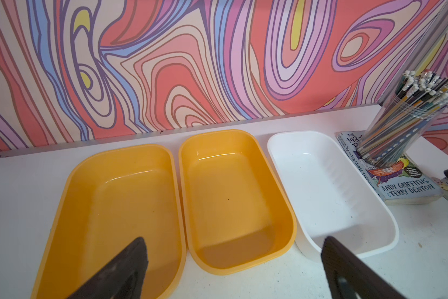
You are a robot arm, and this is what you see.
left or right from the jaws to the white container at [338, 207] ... right
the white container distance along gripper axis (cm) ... 21.4
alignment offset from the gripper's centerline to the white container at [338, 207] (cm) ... 21.5 to the right / 18.3 down
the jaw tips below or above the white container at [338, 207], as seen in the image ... below
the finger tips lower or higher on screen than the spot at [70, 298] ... higher
